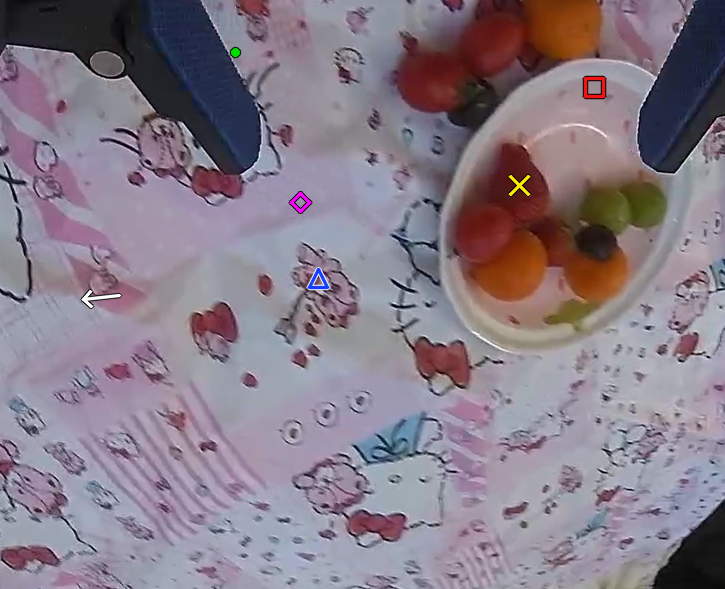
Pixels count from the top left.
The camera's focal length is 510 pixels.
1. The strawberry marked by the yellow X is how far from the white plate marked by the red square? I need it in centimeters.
7.7
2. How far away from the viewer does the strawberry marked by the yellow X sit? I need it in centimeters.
26.3
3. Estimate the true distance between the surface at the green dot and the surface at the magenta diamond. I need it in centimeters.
7.9
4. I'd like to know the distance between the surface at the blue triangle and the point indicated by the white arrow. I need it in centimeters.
12.2
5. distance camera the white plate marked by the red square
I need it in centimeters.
25.5
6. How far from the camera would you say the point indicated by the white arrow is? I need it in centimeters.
21.4
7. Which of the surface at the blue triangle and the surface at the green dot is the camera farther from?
surface at the blue triangle
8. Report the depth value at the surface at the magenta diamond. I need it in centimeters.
23.9
